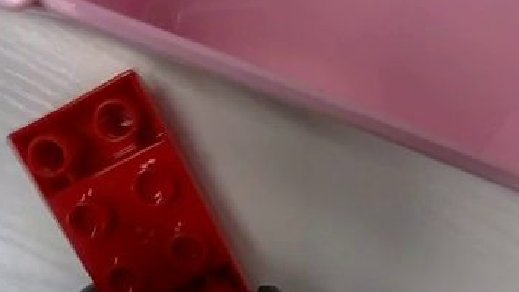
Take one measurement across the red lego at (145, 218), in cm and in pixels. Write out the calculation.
Physical size ≈ 3.1 cm
Endpoints: (79, 254), (199, 189)
Apparent size = √((199 − 79)² + (254 − 189)²) = 136 px
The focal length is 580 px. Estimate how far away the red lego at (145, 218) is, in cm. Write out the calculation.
Depth = focal length × physical size / apparent size = 580 × 3.1 / 136 = 13.2 cm
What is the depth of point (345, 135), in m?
0.141
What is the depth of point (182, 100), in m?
0.138
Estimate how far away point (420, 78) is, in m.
0.134
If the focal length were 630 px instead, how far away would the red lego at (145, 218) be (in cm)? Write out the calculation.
Depth = focal length × physical size / apparent size = 630 × 3.1 / 136 = 14.4 cm
